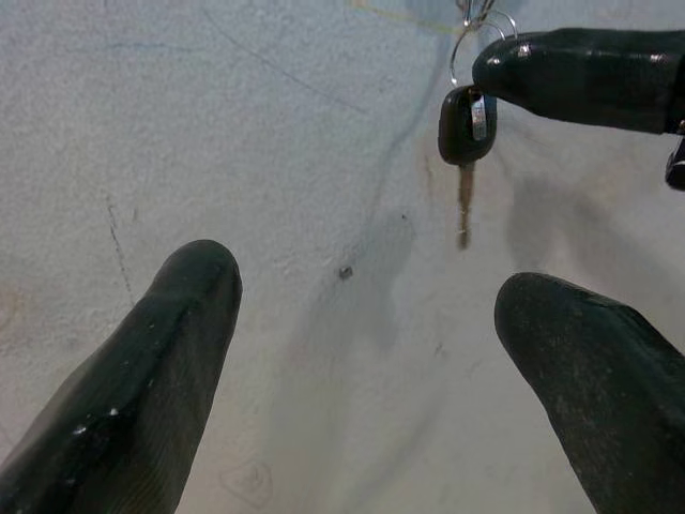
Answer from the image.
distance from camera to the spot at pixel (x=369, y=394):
0.250 m.
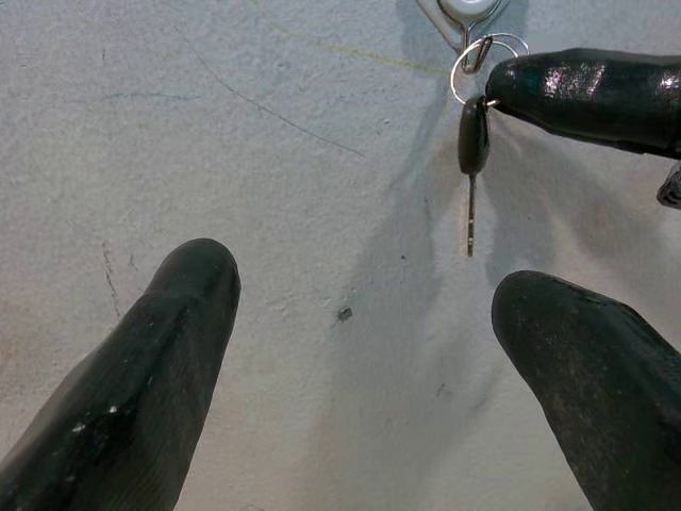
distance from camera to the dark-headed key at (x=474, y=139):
0.175 m.
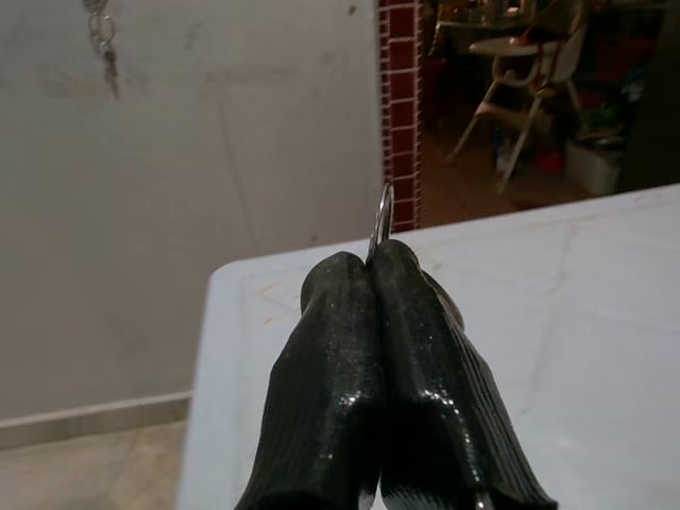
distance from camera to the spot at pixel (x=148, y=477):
0.983 m.
